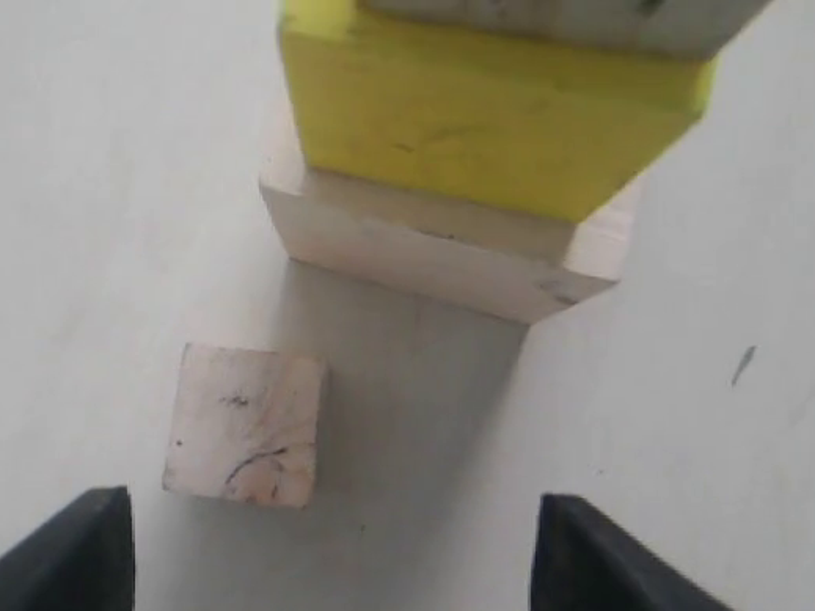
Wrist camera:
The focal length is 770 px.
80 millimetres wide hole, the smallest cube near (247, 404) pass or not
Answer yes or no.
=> Yes
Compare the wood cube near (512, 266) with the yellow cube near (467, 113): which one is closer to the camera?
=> Pretty sure it's the yellow cube.
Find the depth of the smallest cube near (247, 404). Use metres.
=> Its depth is about 0.203 metres.
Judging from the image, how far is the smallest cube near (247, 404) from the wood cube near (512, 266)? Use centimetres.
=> They're about 7.7 centimetres apart.
